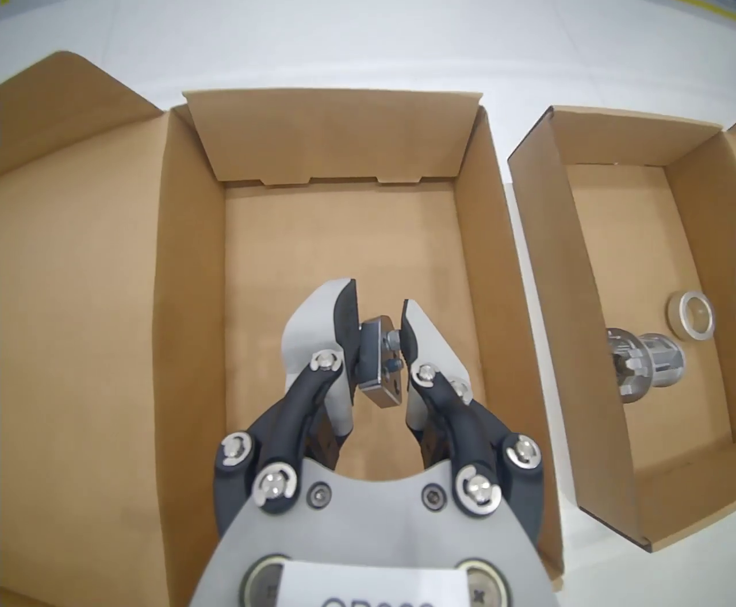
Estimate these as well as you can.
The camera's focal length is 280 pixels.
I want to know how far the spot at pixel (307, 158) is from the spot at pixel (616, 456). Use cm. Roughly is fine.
About 30 centimeters apart.

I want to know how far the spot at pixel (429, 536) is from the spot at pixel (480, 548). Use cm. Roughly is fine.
About 1 centimeter apart.

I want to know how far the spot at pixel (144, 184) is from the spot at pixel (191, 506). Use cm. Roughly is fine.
About 19 centimeters apart.

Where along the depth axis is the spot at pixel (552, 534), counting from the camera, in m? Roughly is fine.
Close to 0.16 meters.

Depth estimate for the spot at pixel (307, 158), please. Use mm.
Approximately 202 millimeters.

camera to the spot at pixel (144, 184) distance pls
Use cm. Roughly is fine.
Maybe 16 centimeters.

